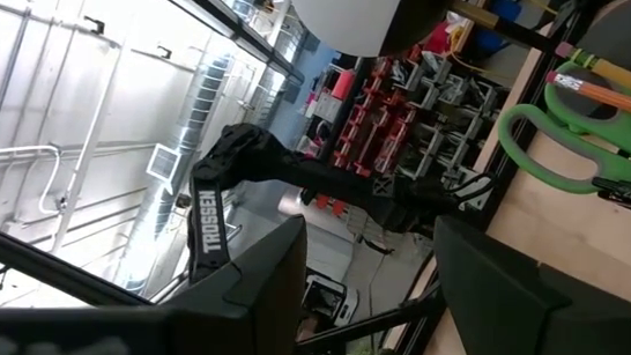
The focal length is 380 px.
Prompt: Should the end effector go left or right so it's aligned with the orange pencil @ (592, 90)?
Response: Right, I think.

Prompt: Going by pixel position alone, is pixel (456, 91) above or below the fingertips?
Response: In the camera image, pixel (456, 91) is above the fingertips.

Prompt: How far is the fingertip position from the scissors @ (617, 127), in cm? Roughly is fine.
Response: Estimated at 18 centimetres.

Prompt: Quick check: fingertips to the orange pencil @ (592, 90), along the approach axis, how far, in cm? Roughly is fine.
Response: 11 centimetres more.

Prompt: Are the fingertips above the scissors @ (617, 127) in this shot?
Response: No.

